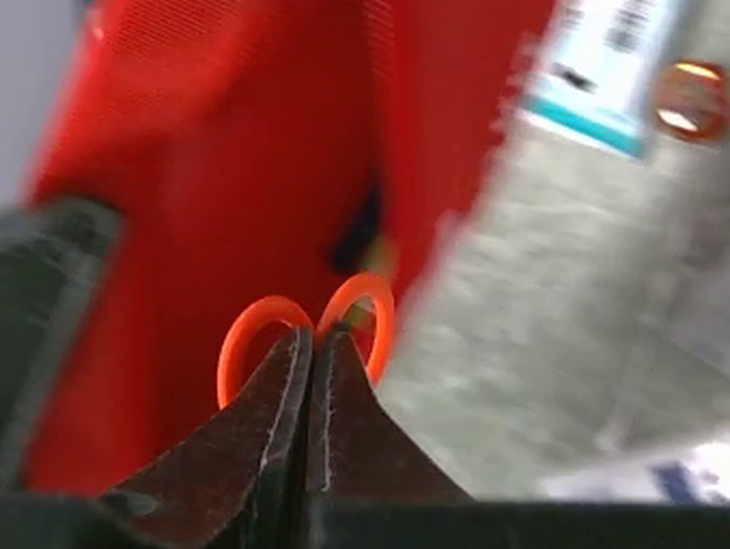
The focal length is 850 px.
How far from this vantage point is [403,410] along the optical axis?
1.395 ft

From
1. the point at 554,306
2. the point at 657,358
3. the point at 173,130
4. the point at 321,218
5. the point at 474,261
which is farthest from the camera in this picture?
the point at 474,261

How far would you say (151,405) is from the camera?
0.687 feet

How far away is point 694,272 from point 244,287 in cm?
16.1

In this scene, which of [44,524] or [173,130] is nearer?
[44,524]

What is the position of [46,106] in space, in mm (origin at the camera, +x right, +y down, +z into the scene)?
(-261, -138, 681)

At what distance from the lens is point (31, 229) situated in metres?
0.181

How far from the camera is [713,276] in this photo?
28.3cm

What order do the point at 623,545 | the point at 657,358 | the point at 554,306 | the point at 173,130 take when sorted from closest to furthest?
the point at 623,545
the point at 173,130
the point at 657,358
the point at 554,306

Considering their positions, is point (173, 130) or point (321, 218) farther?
point (321, 218)

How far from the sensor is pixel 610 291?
1.037ft

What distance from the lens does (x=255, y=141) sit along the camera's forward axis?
18.7cm

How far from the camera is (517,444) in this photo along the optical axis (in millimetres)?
370

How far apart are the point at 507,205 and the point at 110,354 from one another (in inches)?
7.72

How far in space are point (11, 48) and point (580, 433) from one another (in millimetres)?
527

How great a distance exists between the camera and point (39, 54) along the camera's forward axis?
2.163 ft

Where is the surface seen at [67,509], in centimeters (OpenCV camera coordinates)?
(-1.2, 0.9, 3.4)

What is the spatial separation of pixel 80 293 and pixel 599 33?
0.195m

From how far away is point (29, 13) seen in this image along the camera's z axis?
64.1cm

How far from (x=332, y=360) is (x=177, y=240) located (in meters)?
0.086

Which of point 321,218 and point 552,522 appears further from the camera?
point 321,218

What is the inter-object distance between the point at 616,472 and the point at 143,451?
0.177 meters

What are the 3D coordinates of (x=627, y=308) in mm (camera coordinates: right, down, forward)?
(96, 12, 312)
